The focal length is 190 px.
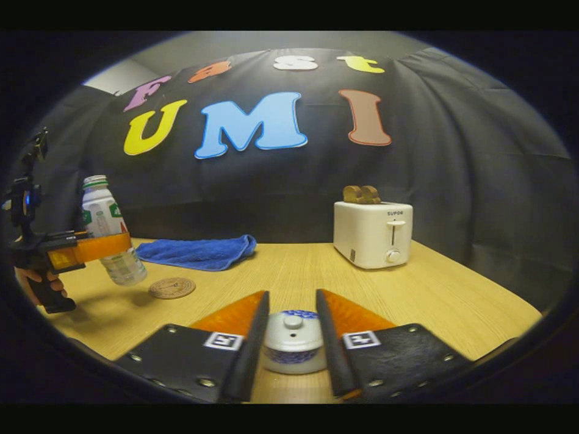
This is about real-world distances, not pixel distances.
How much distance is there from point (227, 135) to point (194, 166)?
0.156 metres

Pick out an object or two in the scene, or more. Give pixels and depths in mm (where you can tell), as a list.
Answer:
- white toaster (373, 234): 337 mm
- teapot (293, 342)

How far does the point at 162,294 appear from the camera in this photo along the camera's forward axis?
23.4 centimetres

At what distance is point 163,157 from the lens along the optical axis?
20.21 inches

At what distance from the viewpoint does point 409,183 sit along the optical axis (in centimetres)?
49.3

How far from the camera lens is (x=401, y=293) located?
9.59 inches

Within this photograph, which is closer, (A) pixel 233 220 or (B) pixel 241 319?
(B) pixel 241 319

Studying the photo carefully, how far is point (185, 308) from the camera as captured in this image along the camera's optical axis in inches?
8.20

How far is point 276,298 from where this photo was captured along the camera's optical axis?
259 mm

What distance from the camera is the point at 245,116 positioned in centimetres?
48.3

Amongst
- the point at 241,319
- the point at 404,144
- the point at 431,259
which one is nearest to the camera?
the point at 241,319

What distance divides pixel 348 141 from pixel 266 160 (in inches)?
9.95

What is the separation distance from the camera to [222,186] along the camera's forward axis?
1.727 feet

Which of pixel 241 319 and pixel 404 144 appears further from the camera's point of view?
pixel 404 144

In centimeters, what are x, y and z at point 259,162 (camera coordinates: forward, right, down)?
(50.9, -8.4, -18.1)

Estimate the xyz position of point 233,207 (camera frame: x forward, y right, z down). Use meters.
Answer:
(0.539, -0.165, -0.034)

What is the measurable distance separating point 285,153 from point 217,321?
501 mm

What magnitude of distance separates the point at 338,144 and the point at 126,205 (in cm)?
86.2
